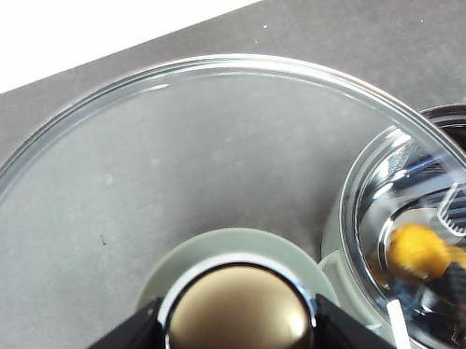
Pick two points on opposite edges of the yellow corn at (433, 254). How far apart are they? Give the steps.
Physical size ≈ 4.6 cm
Edges: (428, 281), (437, 235)
Size in the image = √((437 − 428)² + (281 − 235)²) = 47 px
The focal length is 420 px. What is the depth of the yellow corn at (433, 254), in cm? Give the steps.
Depth = focal length × physical size ÷ size in the image = 420 × 4.6 ÷ 47 = 41.1 cm
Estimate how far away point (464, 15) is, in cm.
60.4
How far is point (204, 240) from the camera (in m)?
0.12
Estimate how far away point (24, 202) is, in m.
0.57
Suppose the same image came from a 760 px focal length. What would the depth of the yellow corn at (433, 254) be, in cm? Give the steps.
Depth = focal length × physical size ÷ size in the image = 760 × 4.6 ÷ 47 = 74.4 cm
